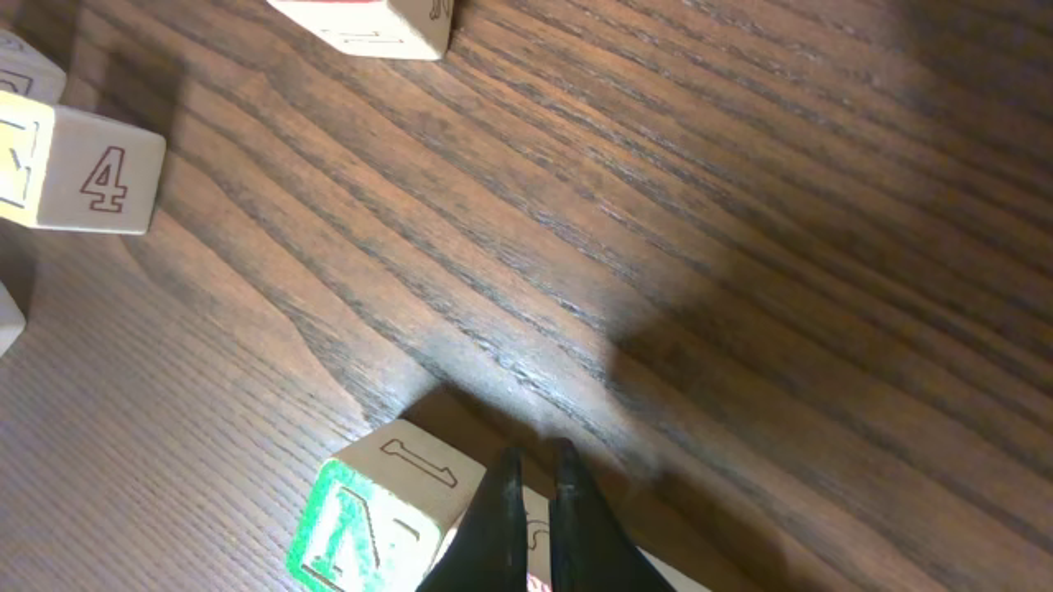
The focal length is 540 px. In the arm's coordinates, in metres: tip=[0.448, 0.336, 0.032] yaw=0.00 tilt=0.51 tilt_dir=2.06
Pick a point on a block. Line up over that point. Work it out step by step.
Block: at (83, 158)
Going straight down, the gripper lands at: (558, 440)
Error right in the image ~ -0.118 m
Error up in the image ~ 0.070 m
Image right, in the arm's axes = (cos(yaw), sin(yaw)) = (cos(0.00), sin(0.00)) = (1.000, 0.000)
Image up, in the arm's axes = (-sin(yaw), cos(yaw)) = (0.000, 1.000)
Move = error right * image right + error up * image up = -0.118 * (1.000, 0.000) + 0.070 * (0.000, 1.000) = (-0.118, 0.070) m
New position = tip + move = (0.448, 0.336) + (-0.118, 0.070) = (0.330, 0.406) m
Length of the move = sqrt((-0.118)**2 + 0.070**2) = 0.137 m
Already lined up (within 0.02 m)? 0.137 >= 0.02, so no
